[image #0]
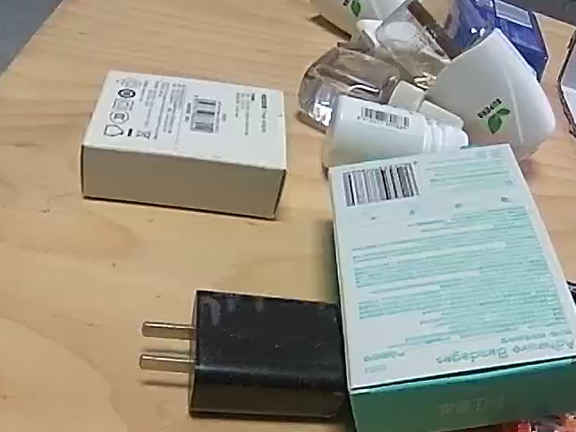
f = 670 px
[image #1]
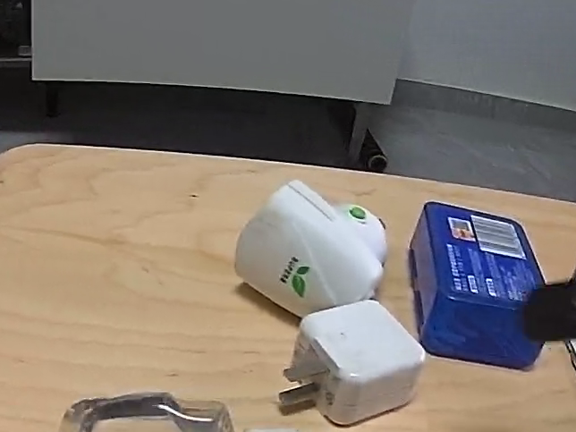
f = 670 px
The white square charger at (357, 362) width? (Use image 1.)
approx. 52 mm
